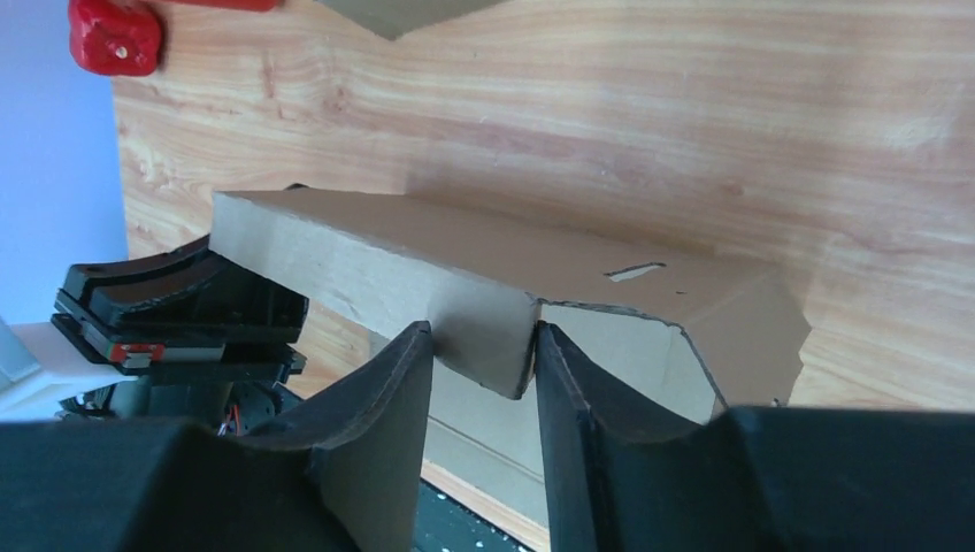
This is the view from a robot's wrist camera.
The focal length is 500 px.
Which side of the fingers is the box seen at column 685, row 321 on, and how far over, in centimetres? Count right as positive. 6.1
